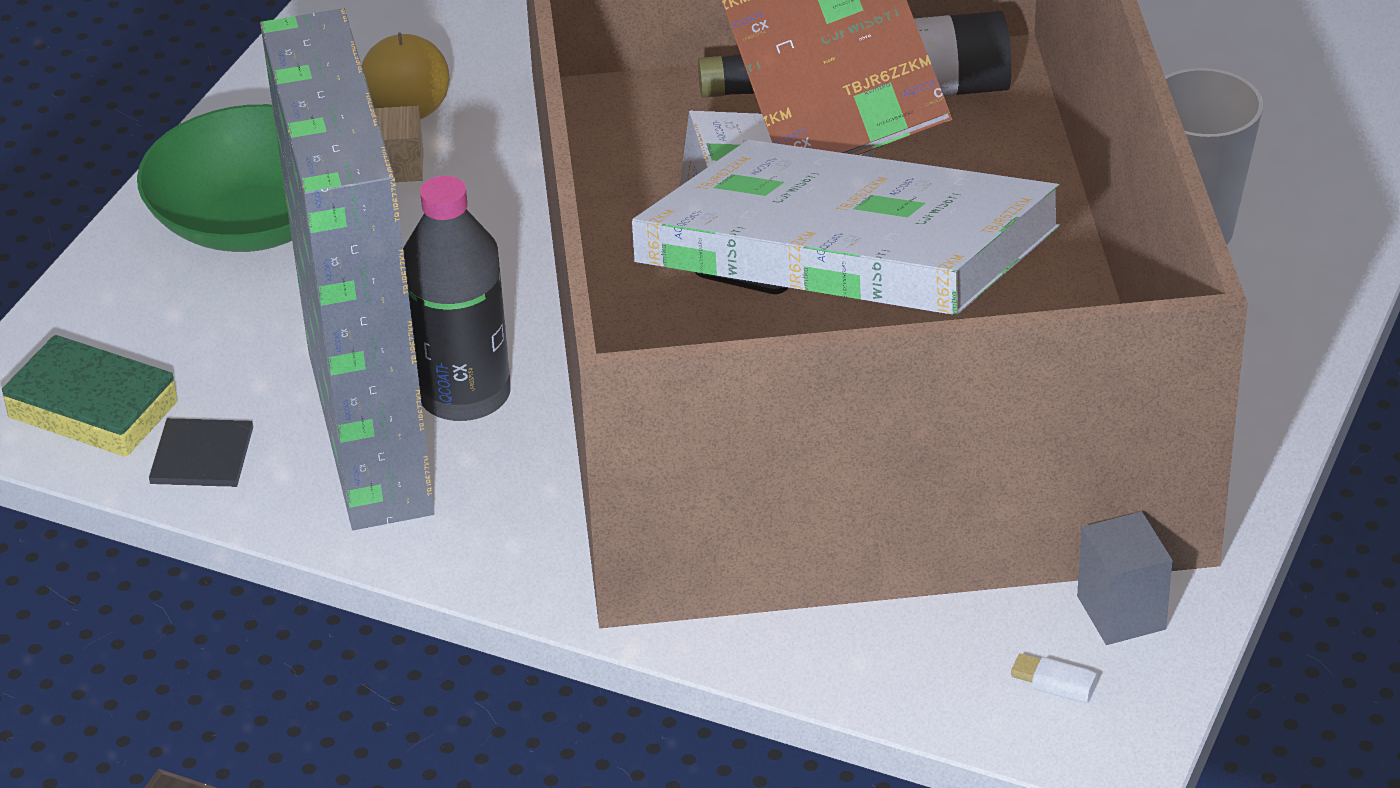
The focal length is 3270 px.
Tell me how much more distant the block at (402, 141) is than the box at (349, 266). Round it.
roughly 0.4 m
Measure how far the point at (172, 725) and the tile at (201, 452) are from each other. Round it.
roughly 0.8 m
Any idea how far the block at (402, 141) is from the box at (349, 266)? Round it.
roughly 0.4 m
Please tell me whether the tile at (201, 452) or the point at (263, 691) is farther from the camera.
the point at (263, 691)
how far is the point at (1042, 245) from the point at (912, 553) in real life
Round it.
roughly 0.4 m
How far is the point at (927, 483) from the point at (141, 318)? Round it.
roughly 0.6 m
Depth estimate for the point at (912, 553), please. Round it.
roughly 2.1 m
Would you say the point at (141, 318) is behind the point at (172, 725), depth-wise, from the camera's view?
no
